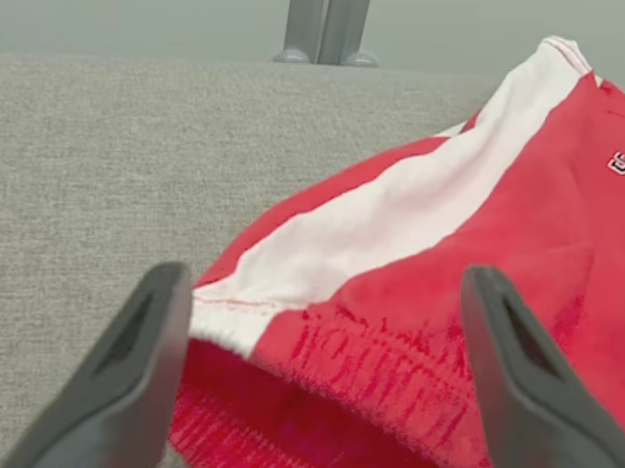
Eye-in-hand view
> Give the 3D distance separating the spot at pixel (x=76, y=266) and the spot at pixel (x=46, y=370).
4.0 centimeters
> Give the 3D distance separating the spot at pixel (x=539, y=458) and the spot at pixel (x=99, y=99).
25.7 centimeters
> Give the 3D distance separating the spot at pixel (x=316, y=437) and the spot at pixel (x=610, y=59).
70.4 centimeters
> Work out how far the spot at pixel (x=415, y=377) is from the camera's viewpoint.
12.0 centimeters from the camera.
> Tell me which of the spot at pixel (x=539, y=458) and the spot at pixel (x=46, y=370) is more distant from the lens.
The spot at pixel (x=46, y=370) is deeper.
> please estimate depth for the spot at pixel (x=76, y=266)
Roughly 20.7 centimeters.
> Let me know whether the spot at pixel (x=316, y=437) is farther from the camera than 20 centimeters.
no
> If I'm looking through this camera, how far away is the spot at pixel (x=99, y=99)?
I'd estimate 29.0 centimeters.
